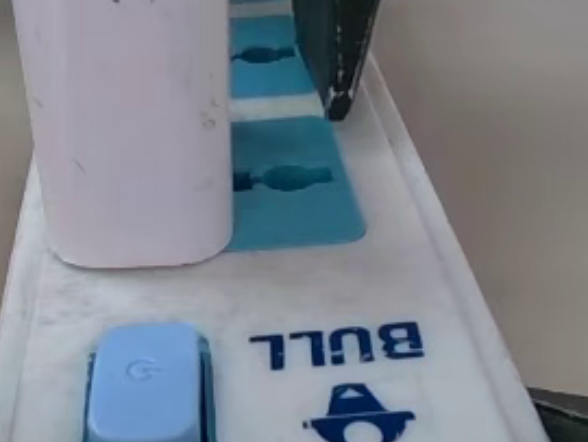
### Give me the depth of the spot at pixel column 351, row 382. In centimeters, please.
about 8.5 cm

### How far does the spot at pixel column 112, row 434 lie from the point of view of this shot? In centimeters, please.
about 7.5 cm

### If I'm looking through this camera, how far away is the spot at pixel column 207, row 221? In centimeters, please.
about 9.9 cm

### By how much does the camera's distance to the spot at pixel column 247, row 123 exceed its distance to the spot at pixel column 366, row 305? In centimeters, please.
about 3.1 cm

